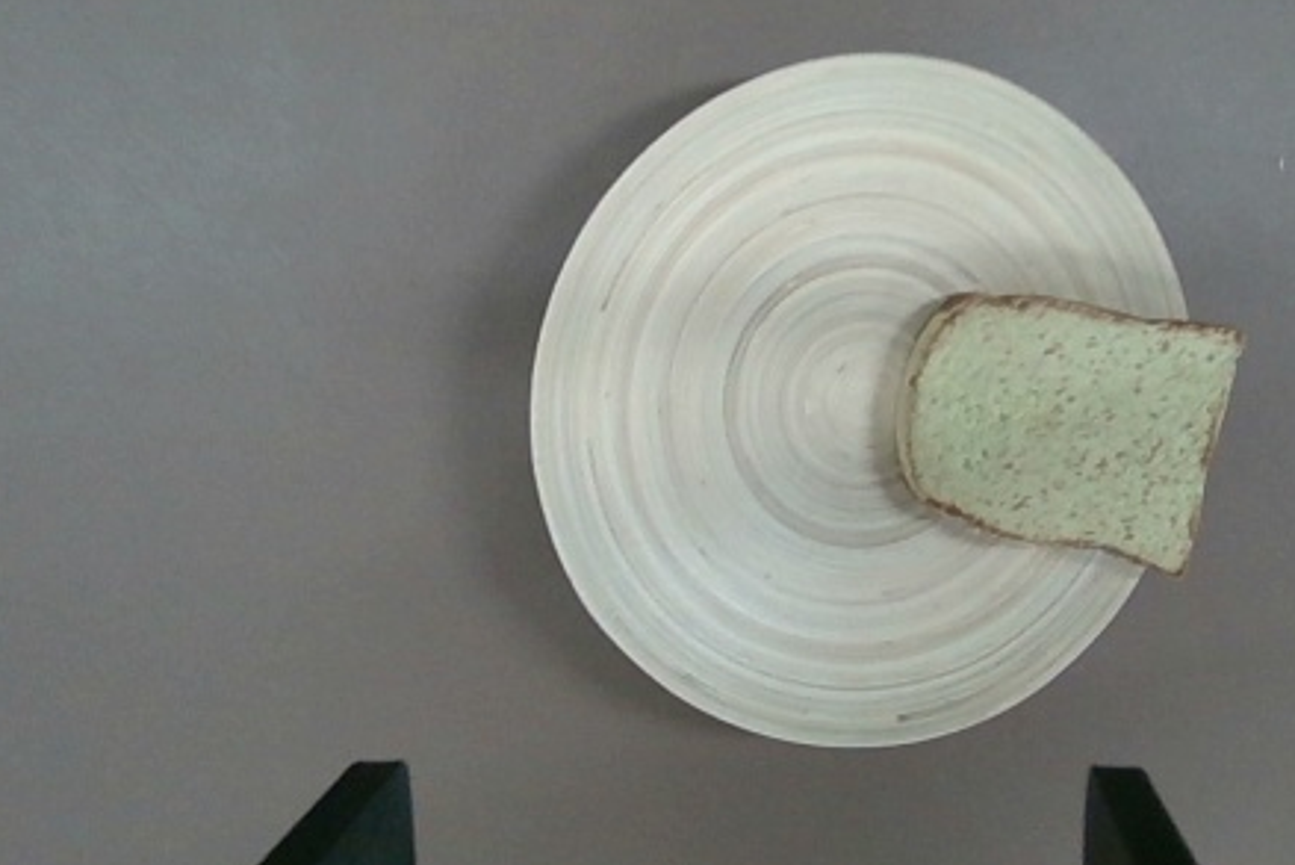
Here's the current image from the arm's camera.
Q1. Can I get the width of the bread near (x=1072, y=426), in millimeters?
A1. I'd estimate 141 mm.

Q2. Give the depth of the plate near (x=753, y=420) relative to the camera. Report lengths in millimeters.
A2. Estimated at 504 mm.

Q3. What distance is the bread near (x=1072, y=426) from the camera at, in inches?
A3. Estimated at 20.1 in.

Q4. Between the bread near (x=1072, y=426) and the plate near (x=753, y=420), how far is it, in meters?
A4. About 0.142 m.

